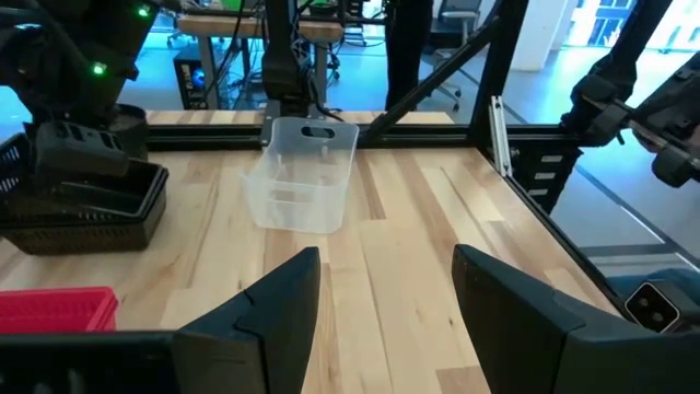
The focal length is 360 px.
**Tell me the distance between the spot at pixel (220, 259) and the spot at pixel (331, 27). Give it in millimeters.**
1592 mm.

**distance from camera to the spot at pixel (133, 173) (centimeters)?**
48.2 cm.

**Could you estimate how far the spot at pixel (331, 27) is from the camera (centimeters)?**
172.6 cm.

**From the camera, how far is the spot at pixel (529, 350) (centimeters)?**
6.8 cm.

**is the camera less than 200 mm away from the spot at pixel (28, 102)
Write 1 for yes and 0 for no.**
0

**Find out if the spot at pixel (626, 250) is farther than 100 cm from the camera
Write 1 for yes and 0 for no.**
1

